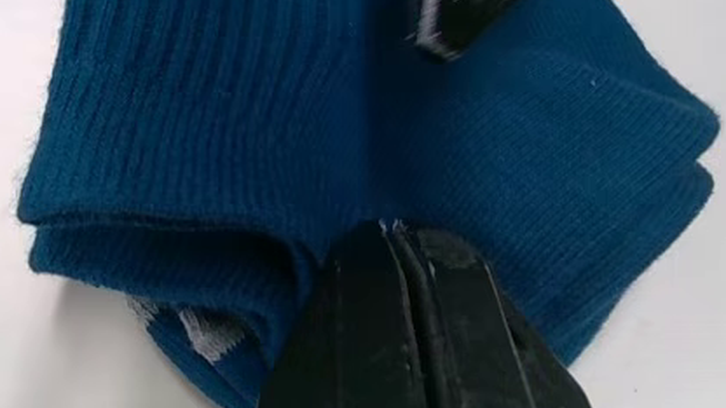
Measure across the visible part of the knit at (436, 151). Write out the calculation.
True span ≈ 8.7 cm
Opposite edges: (51, 79), (703, 202)
Span in the image = √((703 − 51)² + (202 − 79)²) = 664 px
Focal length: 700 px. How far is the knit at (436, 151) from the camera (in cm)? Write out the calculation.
Depth = focal length × true span / span in the image = 700 × 8.7 / 664 = 9.2 cm
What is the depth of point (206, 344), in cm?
9.1
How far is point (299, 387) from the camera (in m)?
0.064
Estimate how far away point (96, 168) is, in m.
0.078
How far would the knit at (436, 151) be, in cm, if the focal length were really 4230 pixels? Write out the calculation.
Depth = focal length × true span / span in the image = 4230 × 8.7 / 664 = 55.4 cm
